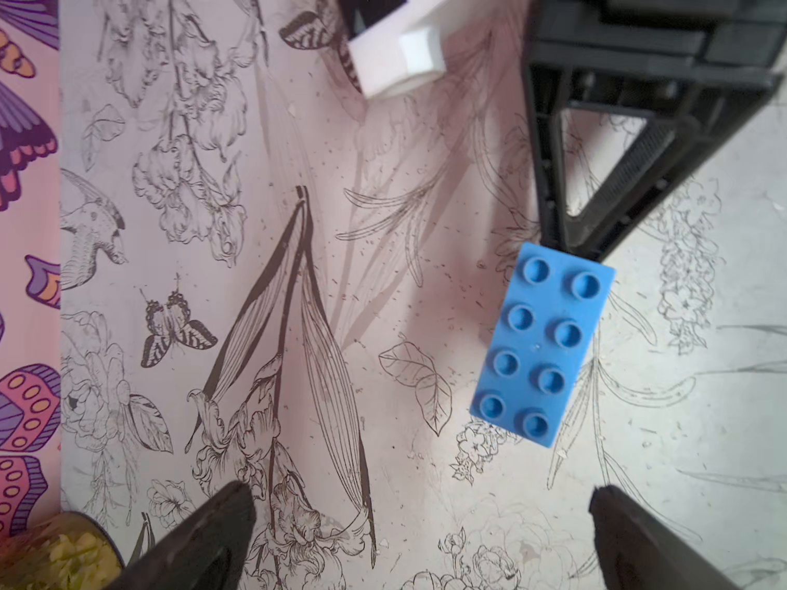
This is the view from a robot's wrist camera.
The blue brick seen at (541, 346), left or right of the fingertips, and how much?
3.9 centimetres right
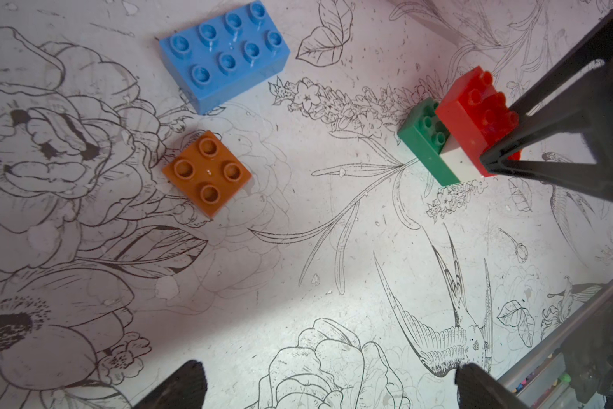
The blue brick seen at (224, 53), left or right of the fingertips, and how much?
5.8 centimetres left
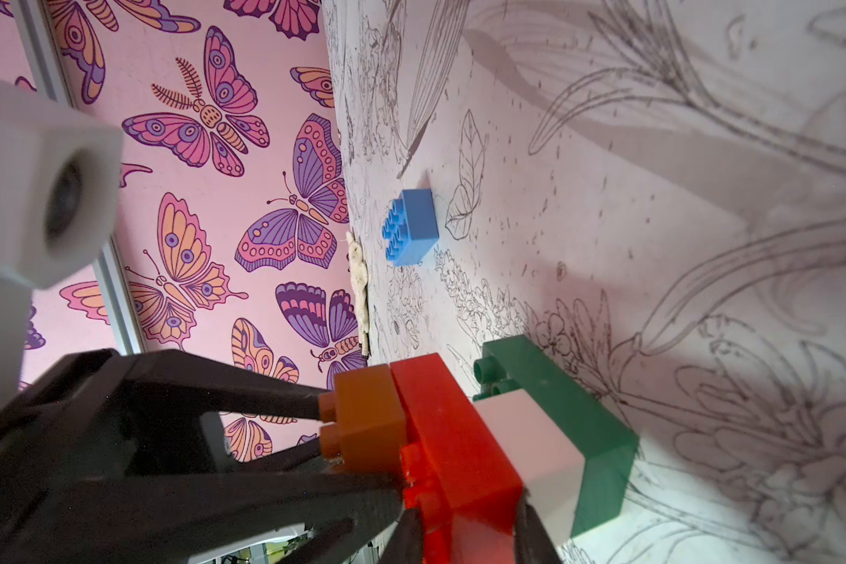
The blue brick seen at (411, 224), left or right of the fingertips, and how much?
3.7 centimetres left
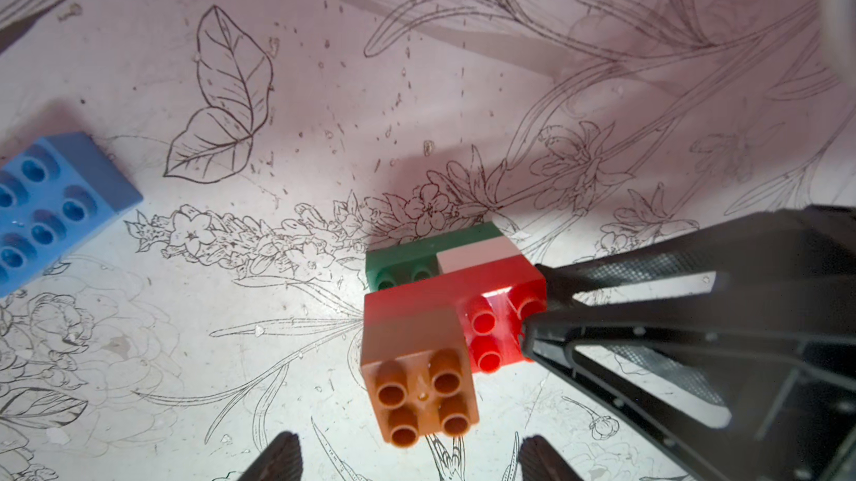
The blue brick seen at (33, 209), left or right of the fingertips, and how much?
14.2 centimetres left
